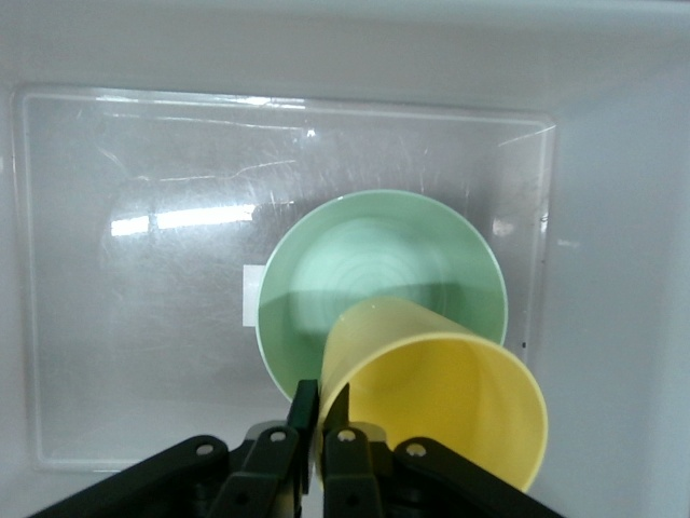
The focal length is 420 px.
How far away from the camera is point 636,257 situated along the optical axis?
0.596ft

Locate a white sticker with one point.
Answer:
(250, 298)

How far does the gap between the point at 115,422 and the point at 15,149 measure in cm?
16.1

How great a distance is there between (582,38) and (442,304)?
0.473 feet

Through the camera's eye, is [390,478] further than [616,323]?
No

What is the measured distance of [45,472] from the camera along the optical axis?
0.785 feet

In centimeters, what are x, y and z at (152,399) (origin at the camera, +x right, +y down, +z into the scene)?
(-11.5, 8.0, 24.3)

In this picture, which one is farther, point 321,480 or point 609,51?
point 609,51

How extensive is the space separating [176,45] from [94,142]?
0.292ft

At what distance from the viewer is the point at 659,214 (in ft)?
0.562

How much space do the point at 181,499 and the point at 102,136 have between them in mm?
200

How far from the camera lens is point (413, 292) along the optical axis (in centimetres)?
24.5

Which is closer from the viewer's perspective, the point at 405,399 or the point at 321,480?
the point at 321,480

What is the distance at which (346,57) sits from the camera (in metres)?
0.177

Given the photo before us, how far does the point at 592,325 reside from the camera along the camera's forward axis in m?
0.208

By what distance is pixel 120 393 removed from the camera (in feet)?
0.793

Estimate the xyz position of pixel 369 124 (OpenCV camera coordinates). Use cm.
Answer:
(1.2, -7.8, 23.4)

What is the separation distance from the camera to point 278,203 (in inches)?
9.27
